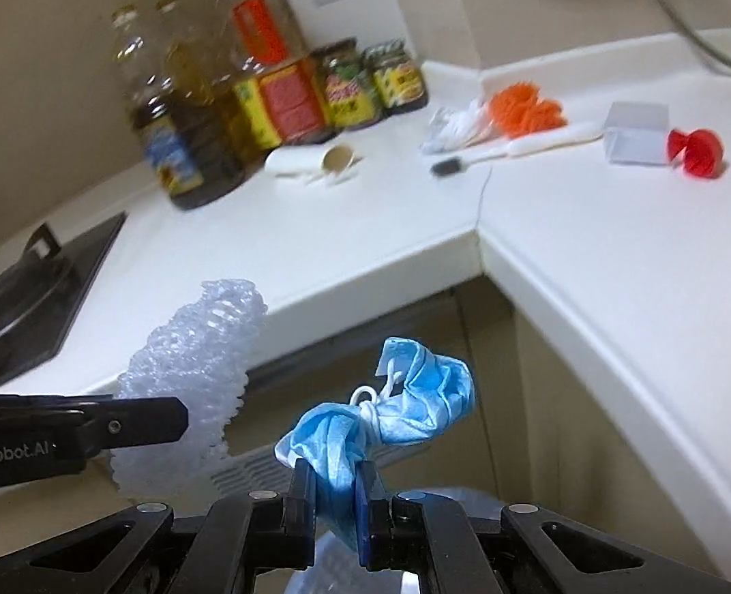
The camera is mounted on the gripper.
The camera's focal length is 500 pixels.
Tell me how far into the scene the spot at pixel (376, 18) sits, measured from the camera.
A: 117.6cm
B: 37.7cm
C: 21.3cm
D: 66.5cm
D
If I'm looking through this camera, how far away is the spot at pixel (283, 220)?
A: 48.7cm
B: 14.4cm
C: 7.9cm
D: 26.5cm
A
What's the range from the camera to the spot at pixel (704, 256)?
A: 16.2cm
B: 10.2cm
C: 25.8cm
C
Report the depth value at the spot at pixel (258, 246).
A: 45.5cm
B: 21.6cm
C: 10.3cm
A
